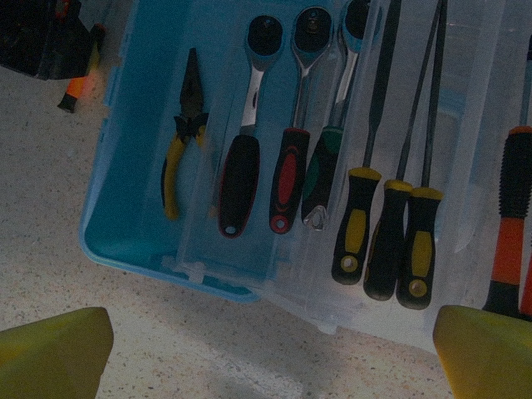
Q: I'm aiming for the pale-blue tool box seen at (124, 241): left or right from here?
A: Left.
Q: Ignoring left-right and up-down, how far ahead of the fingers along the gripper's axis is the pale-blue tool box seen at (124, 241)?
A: 17 cm.
